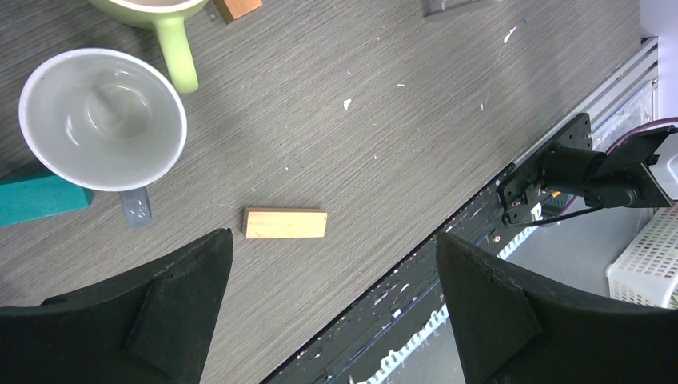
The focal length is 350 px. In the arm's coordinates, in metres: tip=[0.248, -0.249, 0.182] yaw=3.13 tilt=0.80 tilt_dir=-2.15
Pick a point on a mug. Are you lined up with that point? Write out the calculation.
Mug: at (102, 114)
Spot straight below the gripper: (240, 177)
Error right in the image ~ -0.092 m
Error up in the image ~ 0.053 m
Image right, in the arm's axes = (cos(yaw), sin(yaw)) = (cos(3.13), sin(3.13)) = (-1.000, 0.012)
Image up, in the arm's axes = (-sin(yaw), cos(yaw)) = (-0.012, -1.000)
Move = error right * image right + error up * image up = -0.092 * (-1.000, 0.012) + 0.053 * (-0.012, -1.000) = (0.091, -0.054) m
Target = tip + move = (0.248, -0.249) + (0.091, -0.054) = (0.339, -0.303) m
Length of the move = sqrt(0.091**2 + (-0.054)**2) = 0.106 m
Lined up (within 0.02 m)? 0.106 >= 0.02, so no
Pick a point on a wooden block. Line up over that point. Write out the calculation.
Wooden block: at (269, 223)
Spot straight below the gripper: (240, 177)
Error right in the image ~ 0.020 m
Error up in the image ~ -0.040 m
Image right, in the arm's axes = (cos(yaw), sin(yaw)) = (cos(3.13), sin(3.13)) = (-1.000, 0.012)
Image up, in the arm's axes = (-sin(yaw), cos(yaw)) = (-0.012, -1.000)
Move = error right * image right + error up * image up = 0.020 * (-1.000, 0.012) + (-0.040) * (-0.012, -1.000) = (-0.020, 0.040) m
Target = tip + move = (0.248, -0.249) + (-0.020, 0.040) = (0.228, -0.209) m
Length of the move = sqrt((-0.020)**2 + 0.040**2) = 0.045 m
Lined up before the move (within 0.02 m)? 0.045 >= 0.02, so no
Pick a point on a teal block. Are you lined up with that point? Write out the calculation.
Teal block: at (41, 196)
Spot straight below the gripper: (240, 177)
Error right in the image ~ -0.127 m
Error up in the image ~ 0.004 m
Image right, in the arm's axes = (cos(yaw), sin(yaw)) = (cos(3.13), sin(3.13)) = (-1.000, 0.012)
Image up, in the arm's axes = (-sin(yaw), cos(yaw)) = (-0.012, -1.000)
Move = error right * image right + error up * image up = -0.127 * (-1.000, 0.012) + 0.004 * (-0.012, -1.000) = (0.127, -0.006) m
Target = tip + move = (0.248, -0.249) + (0.127, -0.006) = (0.375, -0.255) m
Length of the move = sqrt(0.127**2 + (-0.006)**2) = 0.127 m
Lined up (within 0.02 m)? 0.127 >= 0.02, so no
